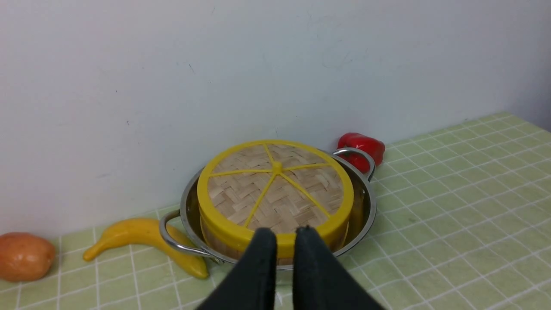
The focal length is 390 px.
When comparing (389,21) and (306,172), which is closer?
(306,172)

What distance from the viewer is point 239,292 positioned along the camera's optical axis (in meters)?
0.08

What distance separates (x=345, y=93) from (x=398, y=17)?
0.484ft

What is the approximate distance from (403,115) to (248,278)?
74.5 centimetres

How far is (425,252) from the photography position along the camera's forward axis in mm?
563

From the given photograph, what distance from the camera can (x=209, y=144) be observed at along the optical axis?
0.61 metres

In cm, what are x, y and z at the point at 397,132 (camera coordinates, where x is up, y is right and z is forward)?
(5.6, 24.7, 79.5)

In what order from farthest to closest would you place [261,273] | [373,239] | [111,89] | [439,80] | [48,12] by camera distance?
[439,80], [373,239], [111,89], [48,12], [261,273]

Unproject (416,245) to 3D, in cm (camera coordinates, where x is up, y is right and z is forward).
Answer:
(-12.6, 20.6, 57.6)

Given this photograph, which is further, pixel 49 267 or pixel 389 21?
pixel 389 21

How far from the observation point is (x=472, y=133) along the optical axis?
34.10 inches

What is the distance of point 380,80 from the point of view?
0.70 m

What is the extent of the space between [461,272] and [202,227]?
356 mm

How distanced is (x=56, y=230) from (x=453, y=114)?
0.78 m

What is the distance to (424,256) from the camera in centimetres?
55.7

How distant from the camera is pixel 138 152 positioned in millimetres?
567

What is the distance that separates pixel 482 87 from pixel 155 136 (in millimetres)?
675

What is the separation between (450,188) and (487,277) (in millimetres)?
201

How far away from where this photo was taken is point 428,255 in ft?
1.83

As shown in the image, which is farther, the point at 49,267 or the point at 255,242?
the point at 49,267

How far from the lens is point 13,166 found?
0.50 metres

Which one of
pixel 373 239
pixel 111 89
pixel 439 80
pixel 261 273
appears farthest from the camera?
pixel 439 80

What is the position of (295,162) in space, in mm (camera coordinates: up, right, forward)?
(-4, 28, 571)
